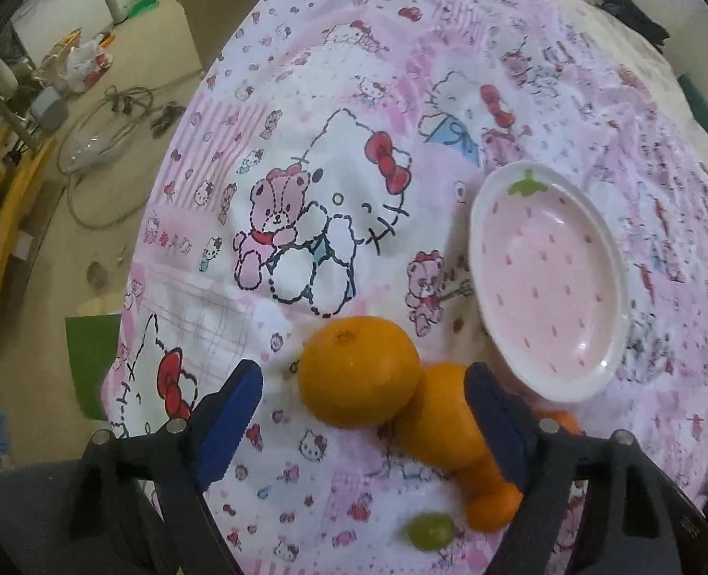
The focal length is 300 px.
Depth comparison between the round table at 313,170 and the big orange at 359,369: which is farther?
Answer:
The round table.
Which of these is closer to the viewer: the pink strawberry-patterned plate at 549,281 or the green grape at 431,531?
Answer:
The green grape.
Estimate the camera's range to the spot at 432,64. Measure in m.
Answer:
0.231 m.
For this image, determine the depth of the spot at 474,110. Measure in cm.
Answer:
22.2 cm.
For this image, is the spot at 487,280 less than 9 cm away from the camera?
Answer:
Nope.
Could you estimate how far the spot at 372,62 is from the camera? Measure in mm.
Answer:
204 mm.
